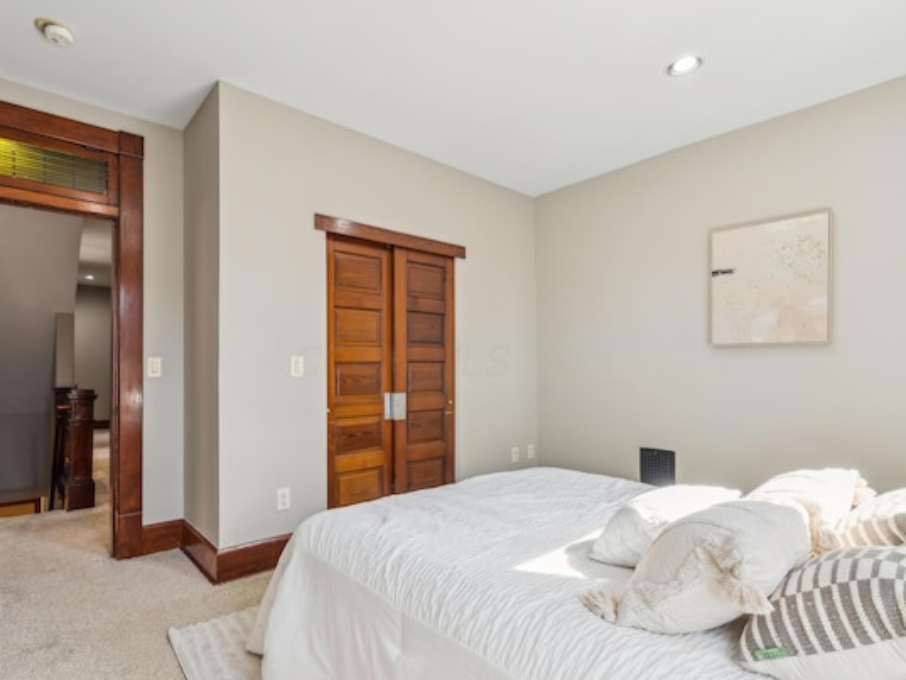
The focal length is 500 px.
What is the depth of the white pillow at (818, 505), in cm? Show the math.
Edges: (760, 484), (838, 544)
Physical span ≈ 26.7 cm
Span in pixels = √((838 - 760)² + (544 - 484)²) = 98 px
Depth = focal length · physical span / span in pixels = 500 · 26.7 / 98 = 136.2 cm
